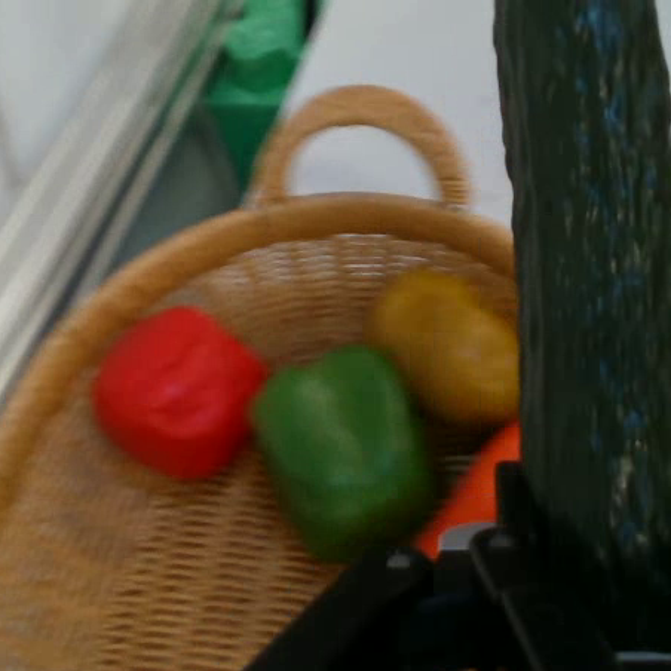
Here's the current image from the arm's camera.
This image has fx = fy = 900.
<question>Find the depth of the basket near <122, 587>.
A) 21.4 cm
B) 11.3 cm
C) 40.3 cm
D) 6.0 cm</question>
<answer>C) 40.3 cm</answer>
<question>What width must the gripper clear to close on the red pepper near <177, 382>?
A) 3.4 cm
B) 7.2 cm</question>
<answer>B) 7.2 cm</answer>
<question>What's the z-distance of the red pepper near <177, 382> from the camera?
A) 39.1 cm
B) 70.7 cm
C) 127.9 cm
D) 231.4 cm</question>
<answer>A) 39.1 cm</answer>
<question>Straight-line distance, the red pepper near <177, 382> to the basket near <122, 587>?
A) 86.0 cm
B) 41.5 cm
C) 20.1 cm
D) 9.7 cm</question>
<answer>D) 9.7 cm</answer>
